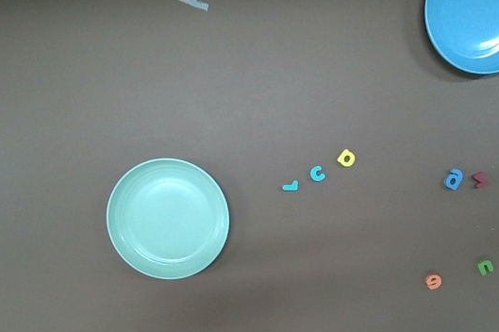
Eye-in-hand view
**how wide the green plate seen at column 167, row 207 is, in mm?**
Just about 198 millimeters.

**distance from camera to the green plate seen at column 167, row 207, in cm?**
Maybe 60.6 centimeters.

